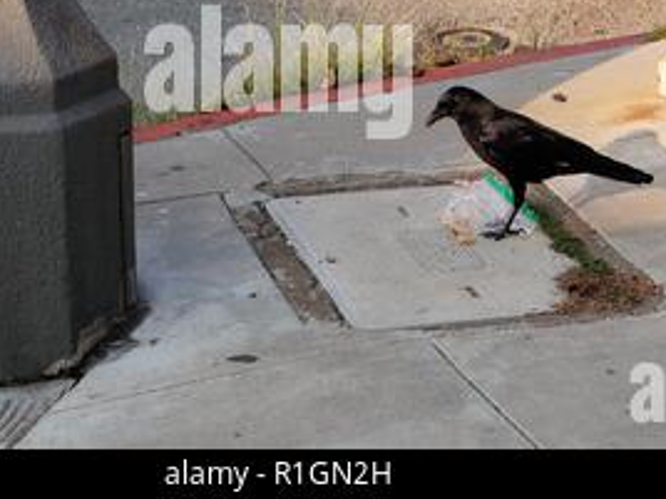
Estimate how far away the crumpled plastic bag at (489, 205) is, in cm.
1093.3
